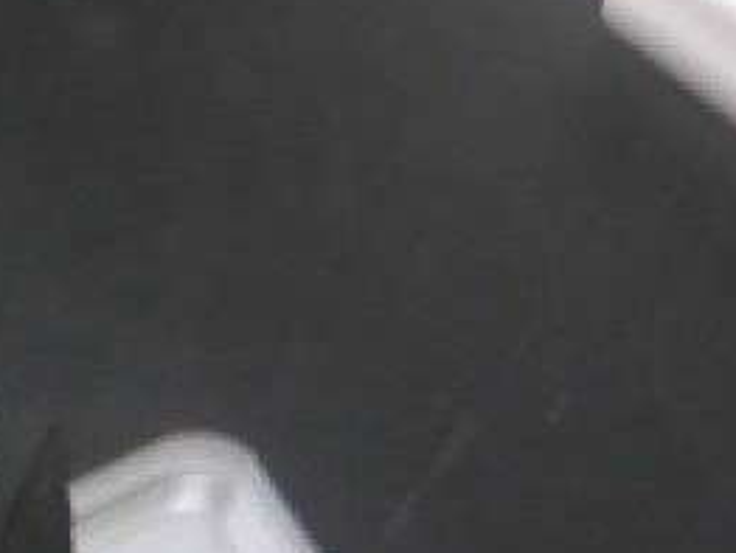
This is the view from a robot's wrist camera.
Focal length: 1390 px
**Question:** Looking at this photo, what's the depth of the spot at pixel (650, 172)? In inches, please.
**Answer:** approx. 17.7in

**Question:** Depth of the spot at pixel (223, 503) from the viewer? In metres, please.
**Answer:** approx. 0.342m

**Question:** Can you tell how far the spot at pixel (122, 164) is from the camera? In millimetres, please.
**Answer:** approx. 446mm

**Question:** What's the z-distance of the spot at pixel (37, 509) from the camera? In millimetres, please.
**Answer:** approx. 104mm

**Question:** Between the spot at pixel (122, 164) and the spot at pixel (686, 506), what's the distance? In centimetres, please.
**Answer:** approx. 20.7cm

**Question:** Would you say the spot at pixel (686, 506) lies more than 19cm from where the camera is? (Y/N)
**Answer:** Y

